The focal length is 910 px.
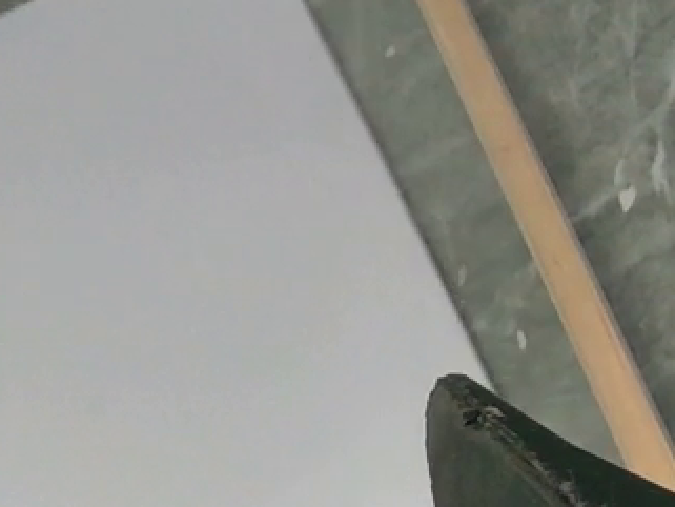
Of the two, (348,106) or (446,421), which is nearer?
(446,421)

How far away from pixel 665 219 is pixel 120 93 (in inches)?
11.08

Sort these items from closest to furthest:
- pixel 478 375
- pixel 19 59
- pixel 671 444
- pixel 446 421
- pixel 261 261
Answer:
pixel 446 421
pixel 671 444
pixel 478 375
pixel 261 261
pixel 19 59

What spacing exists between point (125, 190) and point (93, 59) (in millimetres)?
82

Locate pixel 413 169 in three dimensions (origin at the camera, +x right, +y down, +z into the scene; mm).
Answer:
(35, -40, 446)

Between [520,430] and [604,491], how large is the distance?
0.82 inches

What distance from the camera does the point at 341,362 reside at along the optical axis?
0.439 m

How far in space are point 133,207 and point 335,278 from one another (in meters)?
0.114

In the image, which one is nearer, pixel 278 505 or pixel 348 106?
pixel 278 505

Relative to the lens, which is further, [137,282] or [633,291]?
[137,282]

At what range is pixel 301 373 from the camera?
44.2 cm

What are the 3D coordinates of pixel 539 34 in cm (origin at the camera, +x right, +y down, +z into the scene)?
(9.0, -9.9, 43.0)

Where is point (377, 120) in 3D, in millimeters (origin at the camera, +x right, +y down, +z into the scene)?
(18, -65, 457)

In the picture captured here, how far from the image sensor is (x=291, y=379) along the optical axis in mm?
442

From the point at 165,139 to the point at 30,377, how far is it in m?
0.143

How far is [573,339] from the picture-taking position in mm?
406

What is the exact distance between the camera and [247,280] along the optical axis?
0.456 m

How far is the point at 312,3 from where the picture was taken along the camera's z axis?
0.479 meters

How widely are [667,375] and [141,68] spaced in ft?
1.000

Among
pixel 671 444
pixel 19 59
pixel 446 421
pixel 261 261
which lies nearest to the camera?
pixel 446 421

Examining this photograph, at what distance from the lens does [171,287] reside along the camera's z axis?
459mm

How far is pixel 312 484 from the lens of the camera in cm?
43.1

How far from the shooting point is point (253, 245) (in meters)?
0.460
